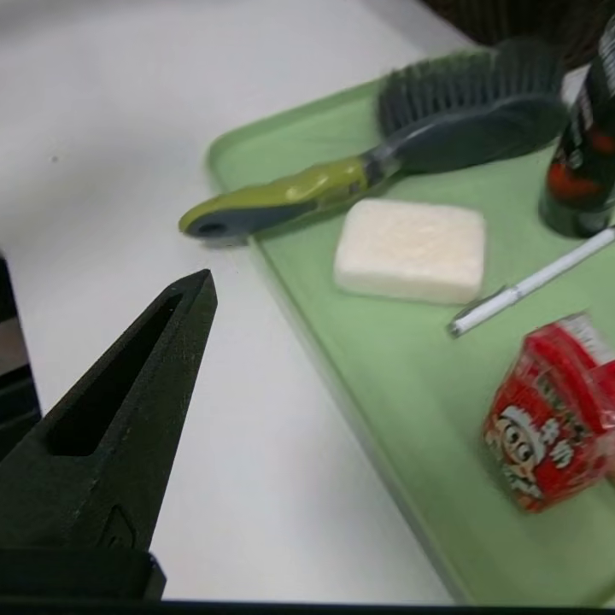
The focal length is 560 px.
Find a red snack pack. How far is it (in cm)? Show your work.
Location: (573, 404)
Edges: (515, 363), (604, 472)
Span in pixels = √((604 - 515)² + (472 - 363)²) = 141 px
Physical span ≈ 5.3 cm
Depth = focal length · physical span / span in pixels = 560 · 5.3 / 141 = 21.0 cm
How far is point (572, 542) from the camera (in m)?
0.252
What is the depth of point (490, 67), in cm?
37.7
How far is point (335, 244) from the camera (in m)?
0.354
